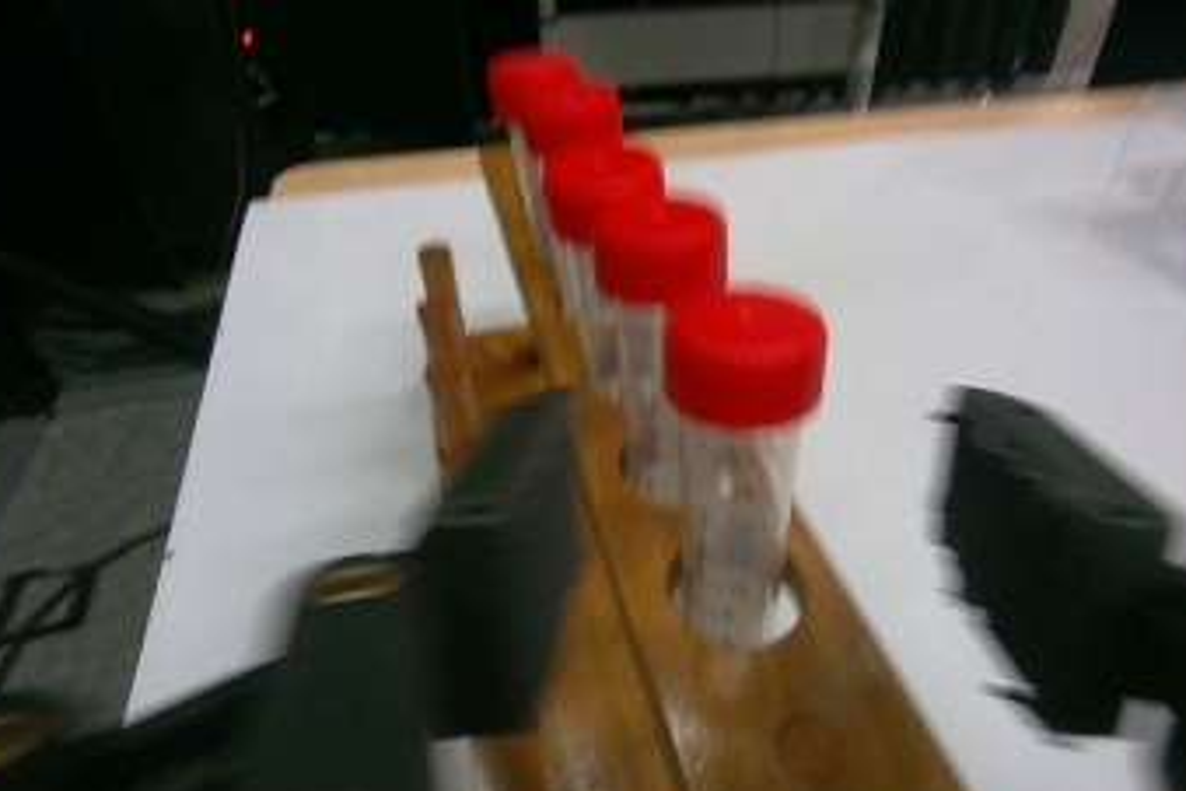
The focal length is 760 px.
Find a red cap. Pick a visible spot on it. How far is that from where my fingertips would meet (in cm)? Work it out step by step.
Where the fingertips would meet: at (757, 472), depth ≈ 11.4 cm
Red cap: at (746, 337), depth ≈ 9.6 cm
Forward = object depth - fingertip depth = 9.6 - 11.4 = -1.8 cm
Right of the fingertips ≈ -0.3 cm
Down from the fingertips ≈ -1.8 cm
Distance = sqrt(forward^2 + right^2 + down^2) = sqrt((-1.8)^2 + (-0.3)^2 + (-1.8)^2) = 2.6 cm
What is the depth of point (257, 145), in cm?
130.5
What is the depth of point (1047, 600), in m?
0.075
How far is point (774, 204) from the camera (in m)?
0.423
